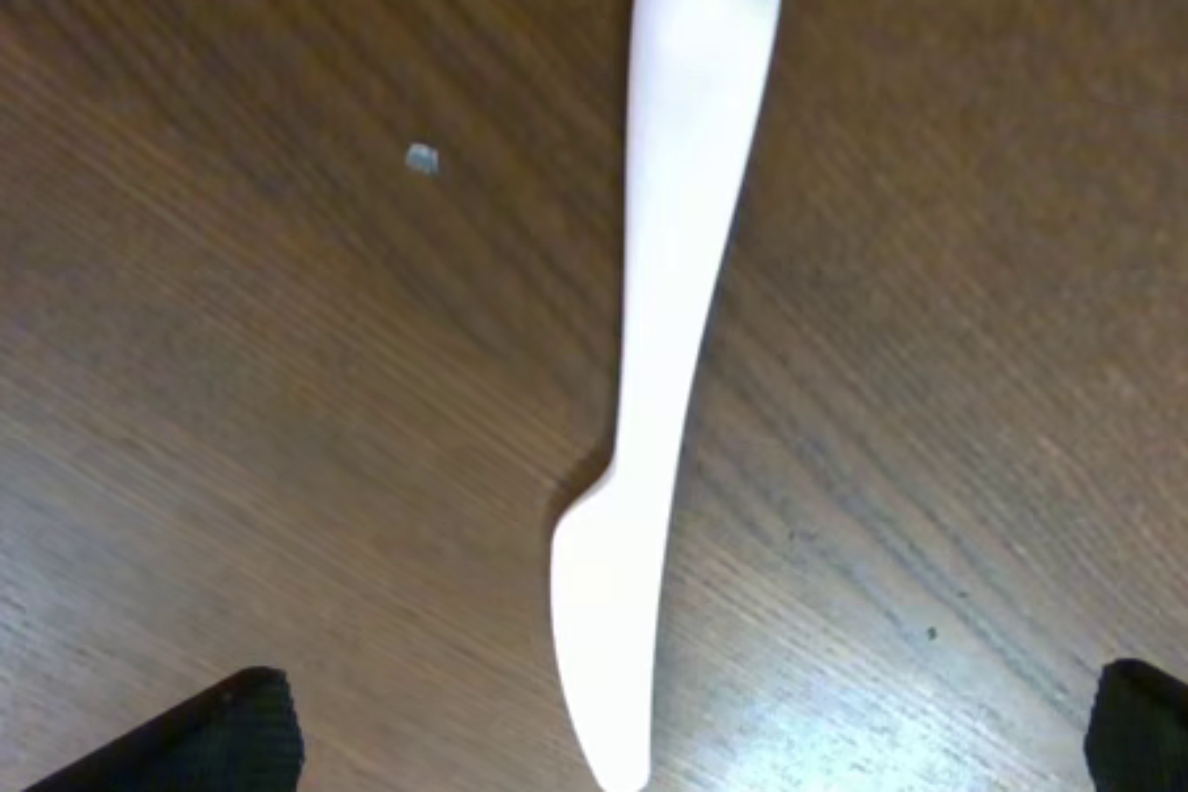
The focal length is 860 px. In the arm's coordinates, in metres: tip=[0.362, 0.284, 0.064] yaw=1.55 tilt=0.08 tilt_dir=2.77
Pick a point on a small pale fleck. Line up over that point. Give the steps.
Small pale fleck: pixel (420, 156)
Going straight down, the gripper lands at: (686, 446)
Offset right in the picture: about -0.043 m
Offset up in the picture: about 0.053 m
Picture right, in the arm's axes = (cos(yaw), sin(yaw)) = (cos(1.55), sin(1.55)) = (0.021, 1.000)
Picture up, in the arm's axes = (-sin(yaw), cos(yaw)) = (-1.000, 0.021)
Move = offset right * picture right + offset up * picture up = -0.043 * (0.021, 1.000) + 0.053 * (-1.000, 0.021) = (-0.054, -0.042) m
New position = tip + move = (0.362, 0.284) + (-0.054, -0.042) = (0.308, 0.242) m
Length of the move = sqrt((-0.054)^2 + (-0.042)^2) = 0.068 m
Lined up to begin with (within 0.02 m)? 0.068 >= 0.02, so no
